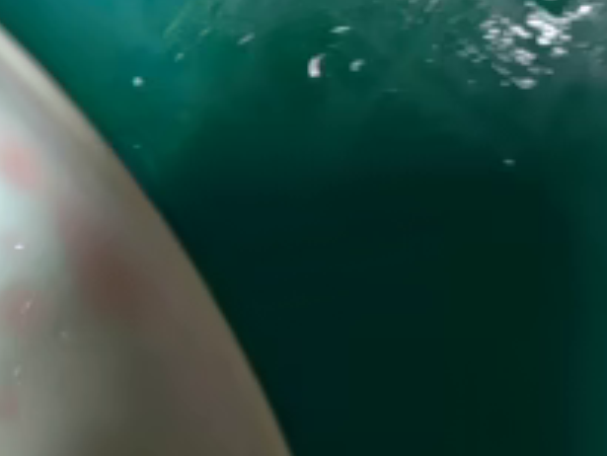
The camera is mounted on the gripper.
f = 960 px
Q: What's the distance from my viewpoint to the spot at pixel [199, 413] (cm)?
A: 9.2 centimetres
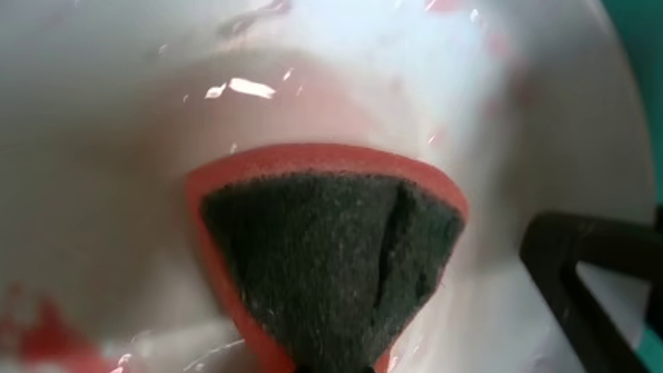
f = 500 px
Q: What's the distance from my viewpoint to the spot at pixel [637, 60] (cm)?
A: 14.2 centimetres
